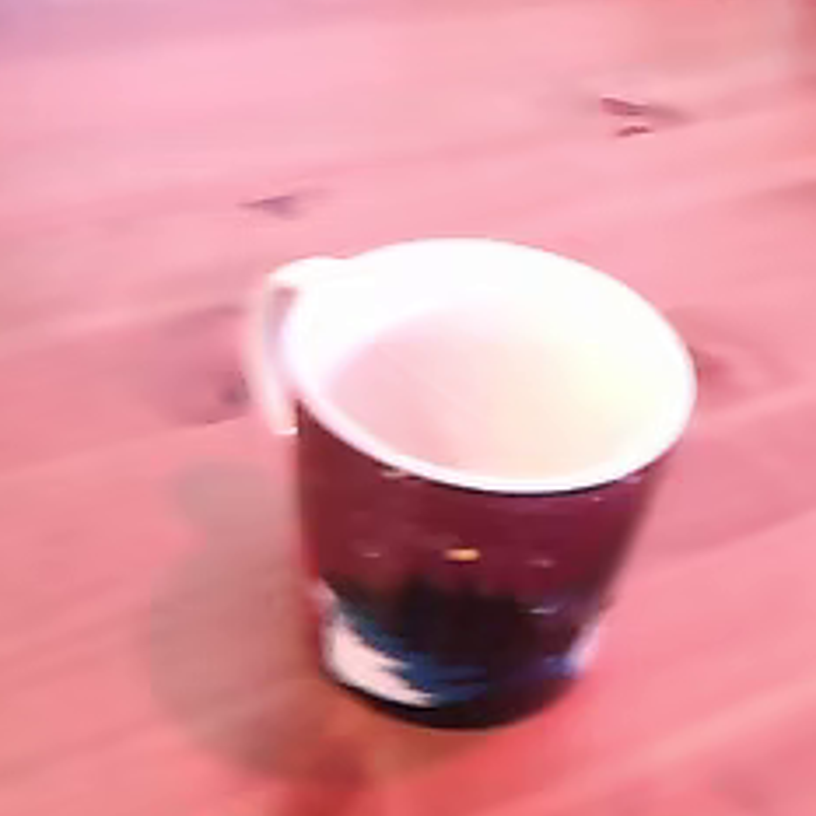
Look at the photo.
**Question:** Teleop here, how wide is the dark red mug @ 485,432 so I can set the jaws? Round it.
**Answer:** approximately 0.08 m

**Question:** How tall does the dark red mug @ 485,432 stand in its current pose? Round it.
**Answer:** approximately 0.08 m

